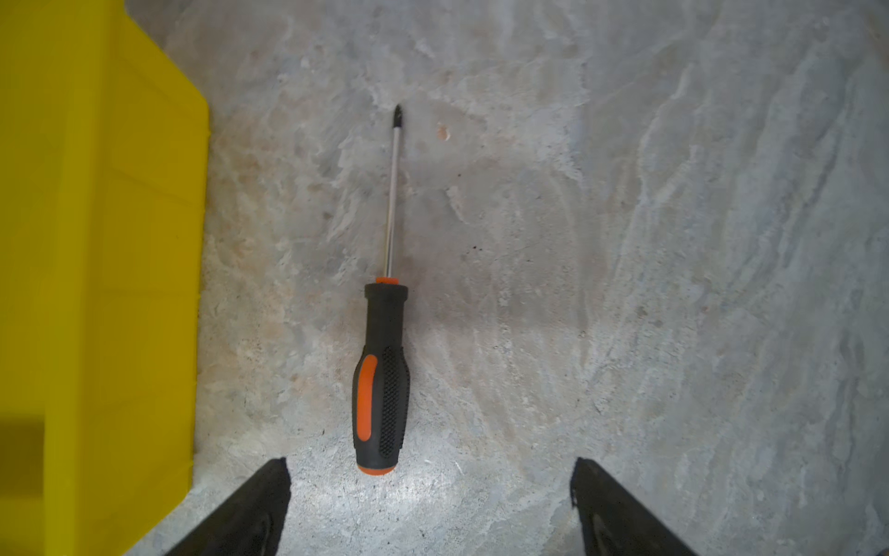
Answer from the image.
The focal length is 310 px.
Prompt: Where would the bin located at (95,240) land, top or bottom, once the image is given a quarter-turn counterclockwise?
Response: Bottom

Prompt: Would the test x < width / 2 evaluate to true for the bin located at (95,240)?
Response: Yes

